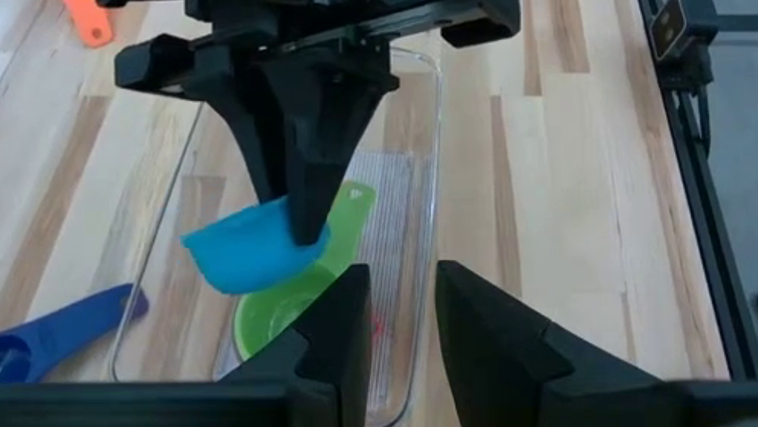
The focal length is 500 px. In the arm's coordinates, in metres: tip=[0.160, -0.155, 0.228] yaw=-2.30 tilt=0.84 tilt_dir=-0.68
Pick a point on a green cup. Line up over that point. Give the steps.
Green cup: pixel (268, 308)
Where the gripper would land: (394, 404)
Offset right in the picture ≈ -0.081 m
Offset up in the picture ≈ 0.054 m
Picture right, in the arm's axes = (cos(yaw), sin(yaw)) = (cos(-2.30), sin(-2.30)) = (-0.666, -0.746)
Picture up, in the arm's axes = (-sin(yaw), cos(yaw)) = (0.746, -0.666)
Move = offset right × picture right + offset up × picture up = -0.081 × (-0.666, -0.746) + 0.054 × (0.746, -0.666) = (0.094, 0.024) m
Goal = tip + move = (0.160, -0.155) + (0.094, 0.024) = (0.254, -0.131) m
Length of the move = √(0.094² + 0.024²) = 0.097 m
Lined up before the move (within 0.02 m)? 0.097 ≥ 0.02, so no
